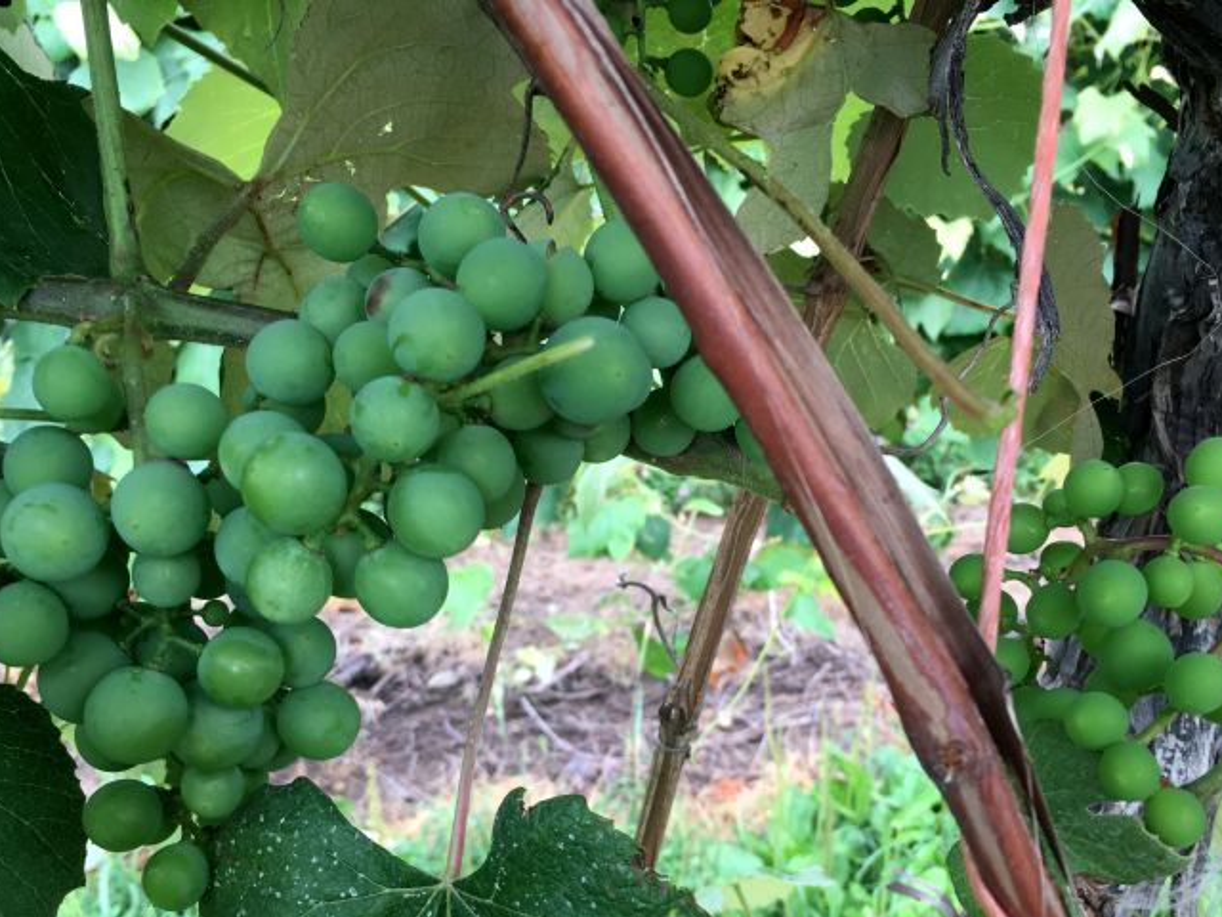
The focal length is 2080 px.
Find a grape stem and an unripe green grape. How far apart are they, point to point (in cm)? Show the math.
Grape stem: pixel (485, 686), depth ≈ 31.5 cm
Unripe green grape: pixel (596, 373), depth ≈ 27.3 cm
Offset in the image plane ≈ 4.6 cm
Depth offset = 31.5 - 27.3 = 4.2 cm
Straight-line distance = sqrt(offset in the image plane^2 + depth offset^2) = sqrt(4.6^2 + 4.2^2) = 6.2 cm
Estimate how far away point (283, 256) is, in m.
0.403
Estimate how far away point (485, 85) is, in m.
0.365
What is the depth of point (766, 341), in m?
0.237
